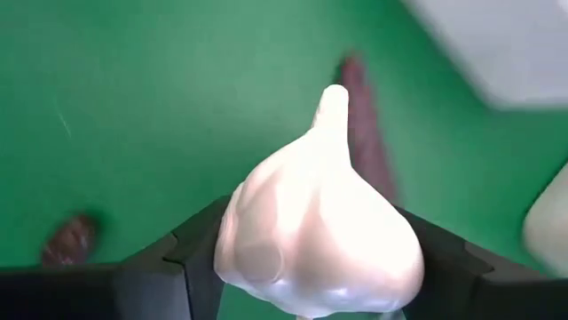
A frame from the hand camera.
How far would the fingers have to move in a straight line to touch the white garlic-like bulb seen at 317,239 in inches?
1.5 inches

